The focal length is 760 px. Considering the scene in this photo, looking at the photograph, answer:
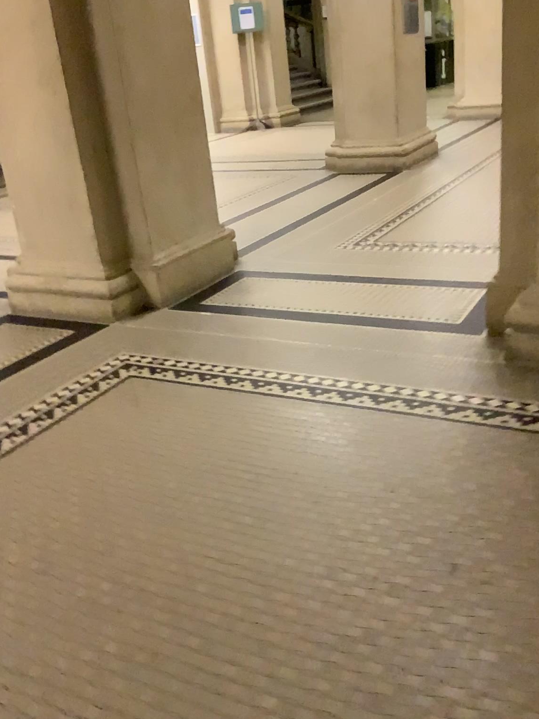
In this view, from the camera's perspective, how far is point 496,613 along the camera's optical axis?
162 centimetres

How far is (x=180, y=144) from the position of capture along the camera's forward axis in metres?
3.92

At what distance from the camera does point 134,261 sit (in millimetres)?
3789

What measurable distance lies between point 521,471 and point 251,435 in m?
0.87

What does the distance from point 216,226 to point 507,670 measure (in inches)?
127

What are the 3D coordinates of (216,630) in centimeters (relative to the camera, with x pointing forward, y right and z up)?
(167, -12, -60)

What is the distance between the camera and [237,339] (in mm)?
3352

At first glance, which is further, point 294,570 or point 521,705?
point 294,570

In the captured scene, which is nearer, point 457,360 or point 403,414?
point 403,414

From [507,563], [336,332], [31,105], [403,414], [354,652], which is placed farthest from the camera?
[31,105]

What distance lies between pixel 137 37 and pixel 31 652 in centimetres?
287

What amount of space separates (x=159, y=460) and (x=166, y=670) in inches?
36.2

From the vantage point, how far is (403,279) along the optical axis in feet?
12.8

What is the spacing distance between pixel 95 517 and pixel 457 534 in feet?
3.30

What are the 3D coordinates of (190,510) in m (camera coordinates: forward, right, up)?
(2.14, -0.22, -0.42)

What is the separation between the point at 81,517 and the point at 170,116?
91.9 inches

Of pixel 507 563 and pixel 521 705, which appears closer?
pixel 521 705

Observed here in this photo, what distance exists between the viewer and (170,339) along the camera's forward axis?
3.45 meters

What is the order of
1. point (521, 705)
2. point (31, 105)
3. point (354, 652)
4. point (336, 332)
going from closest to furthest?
point (521, 705) → point (354, 652) → point (336, 332) → point (31, 105)

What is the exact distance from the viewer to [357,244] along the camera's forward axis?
15.2 feet

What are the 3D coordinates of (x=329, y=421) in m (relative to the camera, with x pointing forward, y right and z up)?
(2.53, 0.20, -0.21)

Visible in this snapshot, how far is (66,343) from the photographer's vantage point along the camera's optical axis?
3582 millimetres

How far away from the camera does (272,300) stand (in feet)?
12.5
